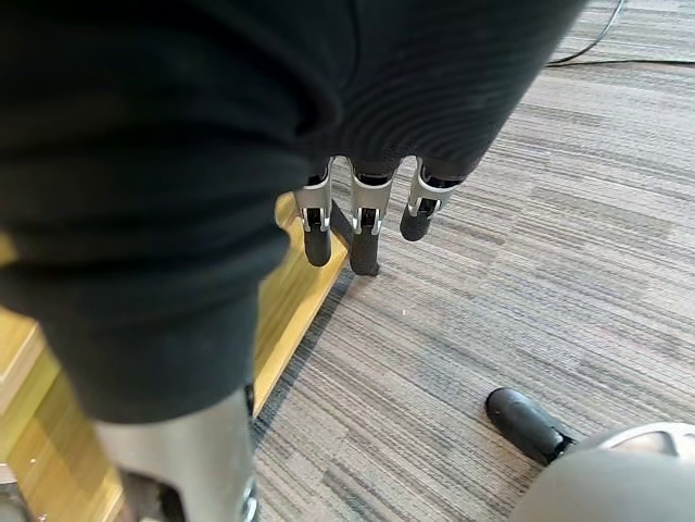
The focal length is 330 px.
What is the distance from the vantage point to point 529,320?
531 mm

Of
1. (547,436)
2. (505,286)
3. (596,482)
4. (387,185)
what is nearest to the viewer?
(387,185)

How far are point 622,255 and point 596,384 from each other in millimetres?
206

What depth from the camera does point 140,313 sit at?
0.162 ft

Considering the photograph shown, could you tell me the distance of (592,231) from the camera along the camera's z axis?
0.538 metres

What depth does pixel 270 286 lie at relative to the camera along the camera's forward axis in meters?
0.578

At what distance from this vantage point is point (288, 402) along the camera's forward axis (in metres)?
0.640

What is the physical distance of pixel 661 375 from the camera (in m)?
0.447

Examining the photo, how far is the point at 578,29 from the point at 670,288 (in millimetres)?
557

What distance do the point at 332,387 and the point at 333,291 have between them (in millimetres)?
188

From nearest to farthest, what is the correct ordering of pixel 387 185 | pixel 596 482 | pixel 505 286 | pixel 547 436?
1. pixel 387 185
2. pixel 596 482
3. pixel 547 436
4. pixel 505 286

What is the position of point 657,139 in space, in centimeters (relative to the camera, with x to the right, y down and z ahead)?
(53.8, -22.6, 54.5)

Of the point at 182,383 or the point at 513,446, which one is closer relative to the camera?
the point at 182,383

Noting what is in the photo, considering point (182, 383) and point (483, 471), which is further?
point (483, 471)

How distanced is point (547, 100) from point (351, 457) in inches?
30.16

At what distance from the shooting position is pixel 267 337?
56.7cm

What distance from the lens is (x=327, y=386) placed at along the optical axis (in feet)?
2.038

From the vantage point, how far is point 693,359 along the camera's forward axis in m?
0.439

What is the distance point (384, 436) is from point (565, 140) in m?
0.623

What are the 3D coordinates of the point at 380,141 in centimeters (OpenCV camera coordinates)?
(0.9, -2.7, 6.8)

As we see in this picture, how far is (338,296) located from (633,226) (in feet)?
1.672

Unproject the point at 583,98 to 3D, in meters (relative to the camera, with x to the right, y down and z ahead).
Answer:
(0.462, -0.331, 0.616)

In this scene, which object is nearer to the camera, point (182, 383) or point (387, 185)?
point (182, 383)
